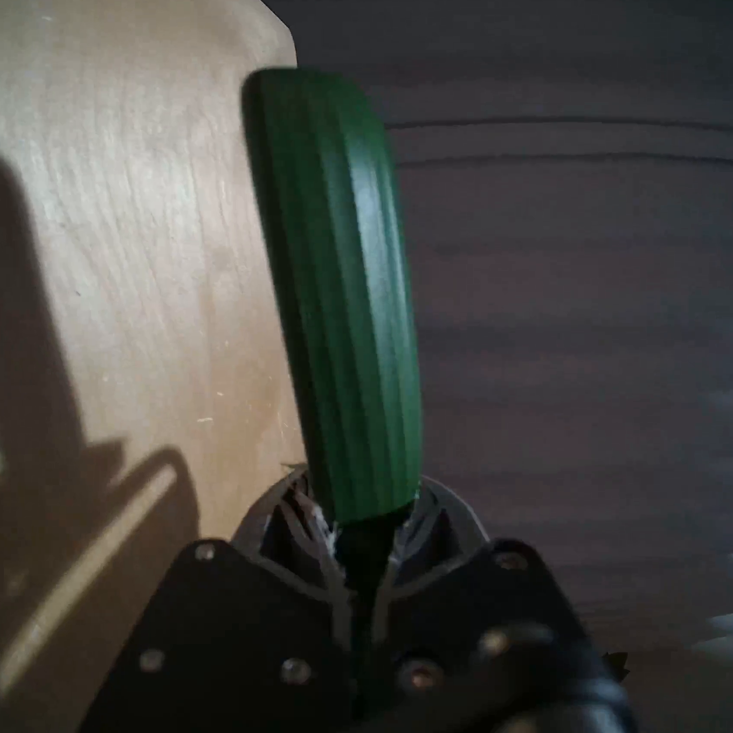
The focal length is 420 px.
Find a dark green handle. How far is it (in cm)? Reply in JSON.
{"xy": [321, 164], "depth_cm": 6.7}
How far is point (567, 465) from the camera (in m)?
1.19
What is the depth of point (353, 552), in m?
0.09
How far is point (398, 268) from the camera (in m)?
0.08
